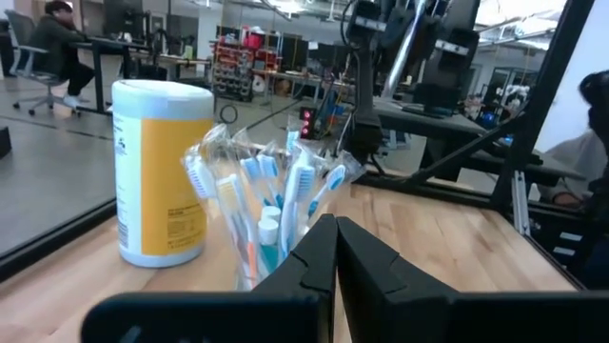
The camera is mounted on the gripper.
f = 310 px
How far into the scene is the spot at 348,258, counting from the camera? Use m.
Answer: 0.082 m
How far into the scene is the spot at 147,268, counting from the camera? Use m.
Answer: 0.323 m
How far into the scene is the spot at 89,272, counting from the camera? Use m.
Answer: 0.306 m
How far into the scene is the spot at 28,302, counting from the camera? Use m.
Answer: 0.268 m
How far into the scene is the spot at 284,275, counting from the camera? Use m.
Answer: 0.064 m
